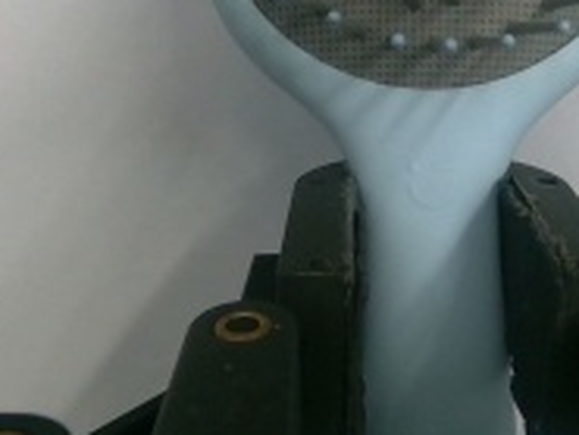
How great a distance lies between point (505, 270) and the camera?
0.293 ft

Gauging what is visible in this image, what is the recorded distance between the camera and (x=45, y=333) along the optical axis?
0.467 feet

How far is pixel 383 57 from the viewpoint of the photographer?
0.091 m

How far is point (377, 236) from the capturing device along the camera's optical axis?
0.092 meters

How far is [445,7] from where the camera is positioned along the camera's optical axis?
3.49 inches

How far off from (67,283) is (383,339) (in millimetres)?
78

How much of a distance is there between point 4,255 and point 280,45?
0.083 m

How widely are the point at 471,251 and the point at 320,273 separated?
2.5 centimetres

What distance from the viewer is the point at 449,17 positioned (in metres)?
0.089

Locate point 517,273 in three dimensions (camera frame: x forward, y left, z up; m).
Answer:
(0.084, -0.029, -0.007)

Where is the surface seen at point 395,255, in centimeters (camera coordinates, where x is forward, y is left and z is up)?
(9.1, -1.4, -0.5)

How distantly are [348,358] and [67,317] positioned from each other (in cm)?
8.2

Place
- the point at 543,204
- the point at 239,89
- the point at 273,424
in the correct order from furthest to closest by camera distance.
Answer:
the point at 239,89
the point at 543,204
the point at 273,424

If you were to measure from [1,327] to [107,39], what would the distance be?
6.3 centimetres

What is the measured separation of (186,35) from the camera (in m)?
0.148

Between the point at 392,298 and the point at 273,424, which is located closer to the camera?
the point at 273,424

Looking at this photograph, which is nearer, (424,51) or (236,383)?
(236,383)

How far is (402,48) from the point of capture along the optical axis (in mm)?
90

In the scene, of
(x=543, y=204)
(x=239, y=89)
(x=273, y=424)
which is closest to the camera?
(x=273, y=424)

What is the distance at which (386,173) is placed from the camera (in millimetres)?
92

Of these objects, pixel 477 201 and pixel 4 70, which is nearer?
pixel 477 201

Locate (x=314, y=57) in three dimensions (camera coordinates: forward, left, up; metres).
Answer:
(0.092, -0.004, 0.022)
